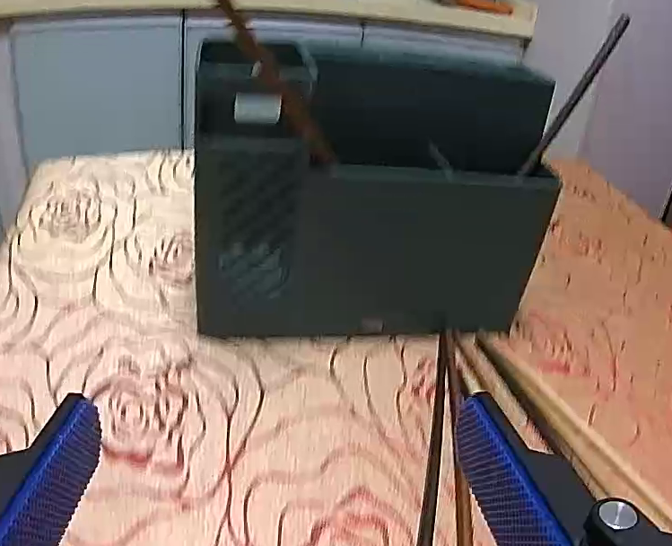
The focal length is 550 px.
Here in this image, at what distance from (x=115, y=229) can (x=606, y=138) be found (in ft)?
3.113

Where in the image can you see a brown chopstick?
[266,69]

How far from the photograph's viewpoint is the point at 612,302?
0.417m

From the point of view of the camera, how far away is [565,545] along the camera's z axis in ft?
0.235

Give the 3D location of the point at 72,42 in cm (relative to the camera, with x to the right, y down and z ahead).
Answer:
(-51.9, -46.4, 94.8)

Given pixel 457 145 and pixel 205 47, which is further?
pixel 457 145

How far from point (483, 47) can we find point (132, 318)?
1057mm

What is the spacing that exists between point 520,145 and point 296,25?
32.99 inches

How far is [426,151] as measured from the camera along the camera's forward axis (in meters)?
0.322

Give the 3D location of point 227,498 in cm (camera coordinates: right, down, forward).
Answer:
(-4.8, 10.5, 23.9)

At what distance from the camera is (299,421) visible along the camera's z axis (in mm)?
285

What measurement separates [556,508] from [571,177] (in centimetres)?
62.3

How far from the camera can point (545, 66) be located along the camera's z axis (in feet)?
3.554

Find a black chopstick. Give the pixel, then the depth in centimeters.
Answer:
(579, 94), 32.0 centimeters

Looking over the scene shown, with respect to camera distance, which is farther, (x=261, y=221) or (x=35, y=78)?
(x=35, y=78)

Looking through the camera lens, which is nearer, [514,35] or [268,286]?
[268,286]

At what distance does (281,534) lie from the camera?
0.746 feet

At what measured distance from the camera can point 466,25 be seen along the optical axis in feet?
3.565

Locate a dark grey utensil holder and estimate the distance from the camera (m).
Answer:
(365, 222), 0.293 m

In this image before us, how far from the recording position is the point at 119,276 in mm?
364
